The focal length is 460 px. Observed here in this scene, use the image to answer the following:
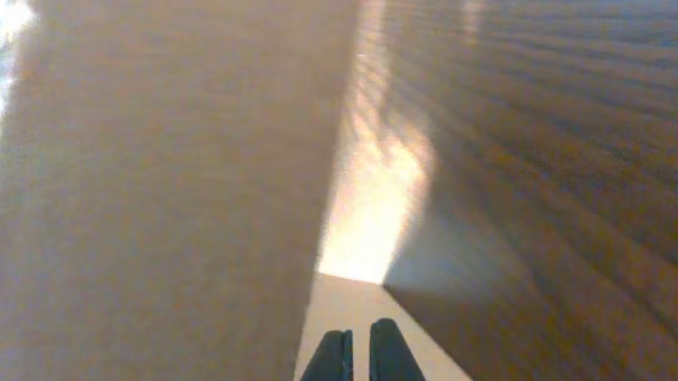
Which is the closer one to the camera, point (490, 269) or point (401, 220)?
point (490, 269)

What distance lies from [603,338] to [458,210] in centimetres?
9.5

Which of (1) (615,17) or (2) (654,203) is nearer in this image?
(2) (654,203)

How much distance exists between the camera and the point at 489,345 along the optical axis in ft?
0.577

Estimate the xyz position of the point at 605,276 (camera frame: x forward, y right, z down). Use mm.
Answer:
(135, 81, 26)

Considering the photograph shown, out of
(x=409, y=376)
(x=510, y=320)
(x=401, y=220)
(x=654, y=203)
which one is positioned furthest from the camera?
(x=401, y=220)

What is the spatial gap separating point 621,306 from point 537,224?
44 millimetres

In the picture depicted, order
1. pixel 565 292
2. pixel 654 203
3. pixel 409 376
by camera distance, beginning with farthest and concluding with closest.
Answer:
1. pixel 565 292
2. pixel 654 203
3. pixel 409 376

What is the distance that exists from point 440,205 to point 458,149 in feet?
0.099

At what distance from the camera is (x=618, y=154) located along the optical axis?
0.141 metres

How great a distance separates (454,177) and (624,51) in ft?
0.314

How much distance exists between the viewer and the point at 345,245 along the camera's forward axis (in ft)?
1.140

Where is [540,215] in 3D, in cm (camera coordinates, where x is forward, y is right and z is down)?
(16.7, 7.5, 0.9)

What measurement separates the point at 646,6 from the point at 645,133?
0.044 meters

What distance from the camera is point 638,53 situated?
14.2 cm

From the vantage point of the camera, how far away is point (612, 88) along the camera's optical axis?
0.486 ft

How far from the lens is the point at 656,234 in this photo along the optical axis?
12.3 cm

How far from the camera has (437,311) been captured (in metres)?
0.215

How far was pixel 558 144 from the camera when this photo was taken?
0.543ft

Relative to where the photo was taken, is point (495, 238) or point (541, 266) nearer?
point (541, 266)

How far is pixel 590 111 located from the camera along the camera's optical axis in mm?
155

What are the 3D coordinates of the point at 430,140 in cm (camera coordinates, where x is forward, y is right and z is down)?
(25.9, 5.3, -2.8)
